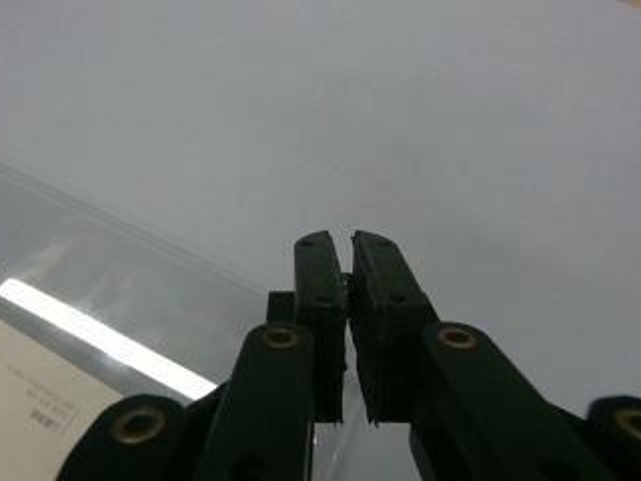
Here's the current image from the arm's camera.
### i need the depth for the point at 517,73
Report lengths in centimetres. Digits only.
21.6

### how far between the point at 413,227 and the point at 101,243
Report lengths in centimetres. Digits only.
12.6

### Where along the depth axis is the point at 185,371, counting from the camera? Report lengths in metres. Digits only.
0.152

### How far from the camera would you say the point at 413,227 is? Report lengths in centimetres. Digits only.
17.9

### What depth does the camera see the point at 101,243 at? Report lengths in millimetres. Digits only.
170

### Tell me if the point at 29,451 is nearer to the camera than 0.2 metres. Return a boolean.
true

